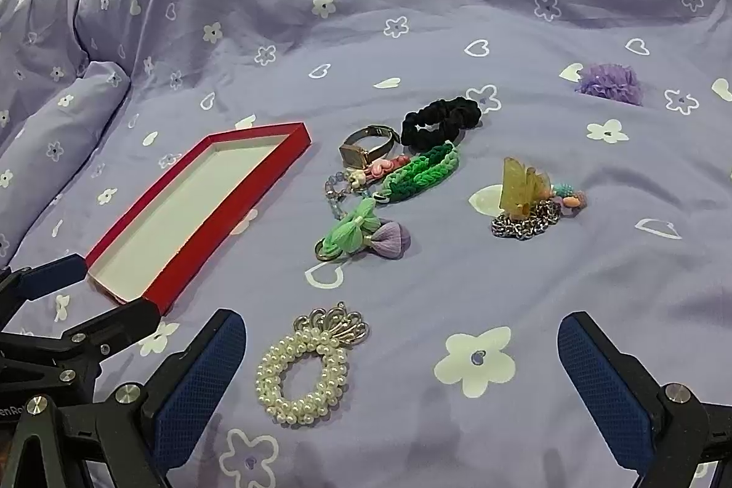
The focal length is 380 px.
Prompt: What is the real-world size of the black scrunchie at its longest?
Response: 8.6 centimetres.

